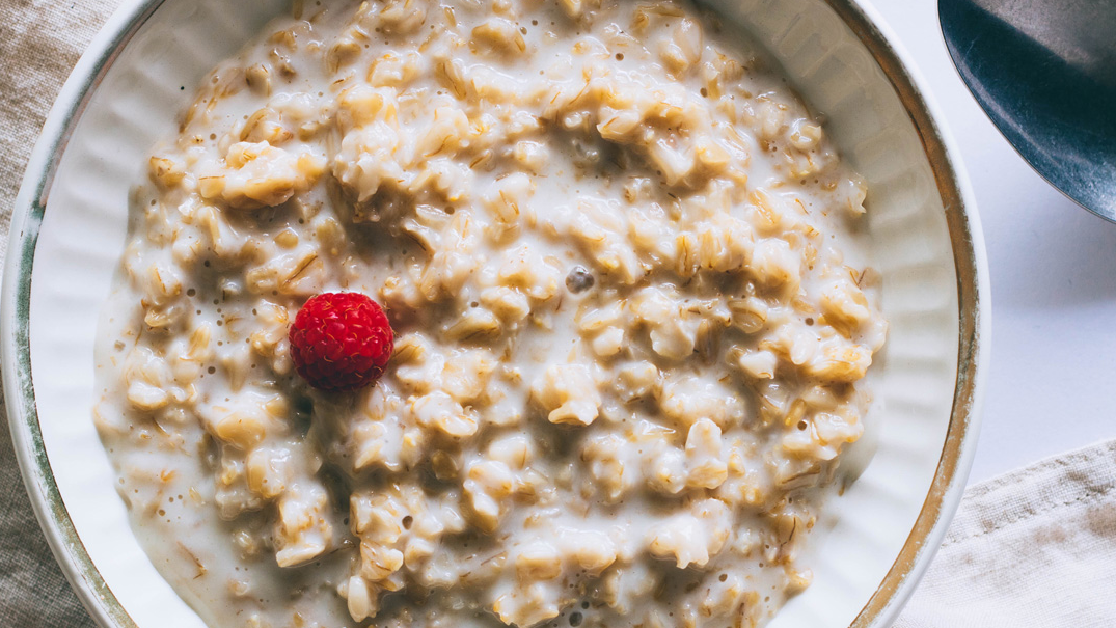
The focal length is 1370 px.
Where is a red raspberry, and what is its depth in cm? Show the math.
Position in the image: (341, 342)
Edges: (291, 350), (392, 332)
Span in the image = sqrt((392 - 291)**2 + (350 - 332)**2) = 103 px
Physical span ~ 1.9 cm
Distance = focal length * physical span / span in the image = 1370 * 1.9 / 103 = 25.3 cm
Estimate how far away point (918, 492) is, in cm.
27.9
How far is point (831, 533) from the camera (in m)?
0.288
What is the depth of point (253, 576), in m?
0.276
